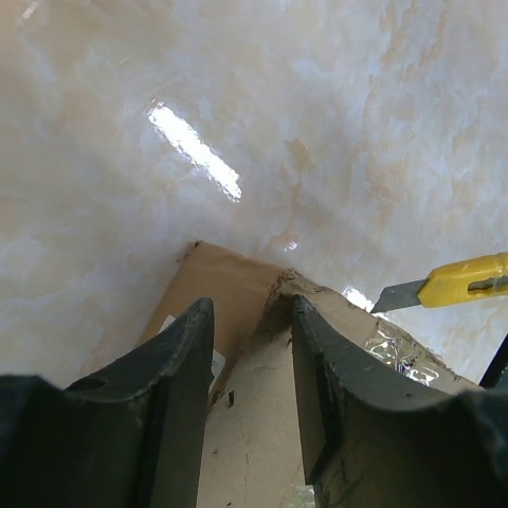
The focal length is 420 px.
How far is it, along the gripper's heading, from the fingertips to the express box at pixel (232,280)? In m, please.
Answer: 0.021 m.
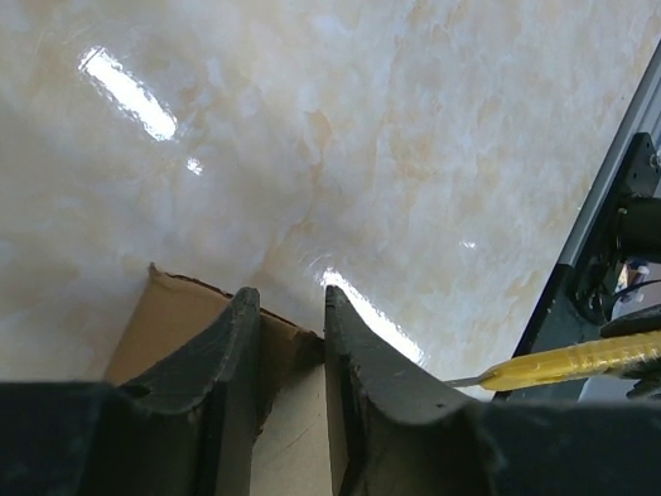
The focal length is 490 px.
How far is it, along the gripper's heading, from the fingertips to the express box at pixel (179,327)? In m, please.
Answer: 0.017 m.
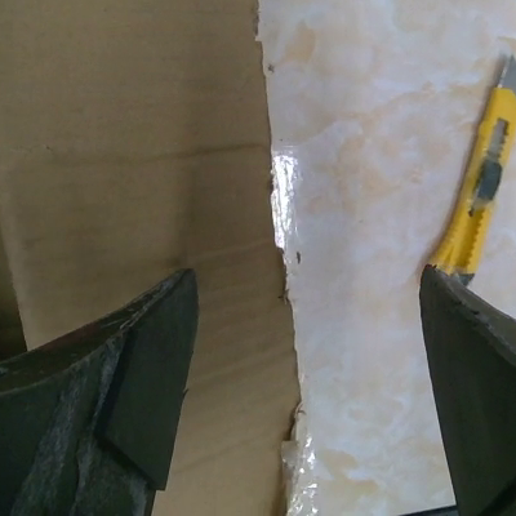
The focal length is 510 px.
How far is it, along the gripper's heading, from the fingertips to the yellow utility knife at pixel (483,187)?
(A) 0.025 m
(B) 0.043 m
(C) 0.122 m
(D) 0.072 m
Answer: (C)
